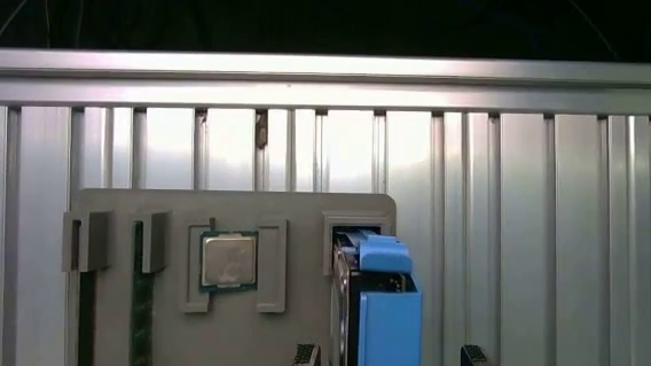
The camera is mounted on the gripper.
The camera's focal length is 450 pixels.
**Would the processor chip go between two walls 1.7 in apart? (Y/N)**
Y

